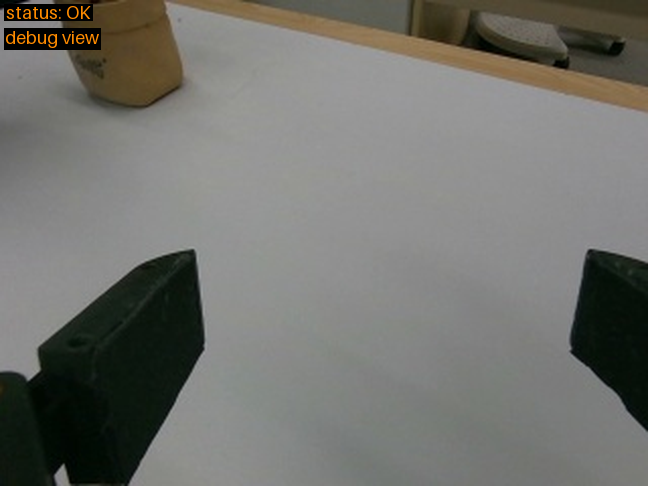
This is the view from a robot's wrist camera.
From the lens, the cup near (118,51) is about 13 inches away.
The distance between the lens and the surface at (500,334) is 8 inches.
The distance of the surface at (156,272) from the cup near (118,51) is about 12 inches.
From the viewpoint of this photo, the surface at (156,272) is 3 inches away.
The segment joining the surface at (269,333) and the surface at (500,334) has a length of 4 inches.
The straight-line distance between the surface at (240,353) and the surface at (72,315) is 3 inches.
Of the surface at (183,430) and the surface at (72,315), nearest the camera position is the surface at (183,430).
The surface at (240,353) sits 8 inches from the camera.
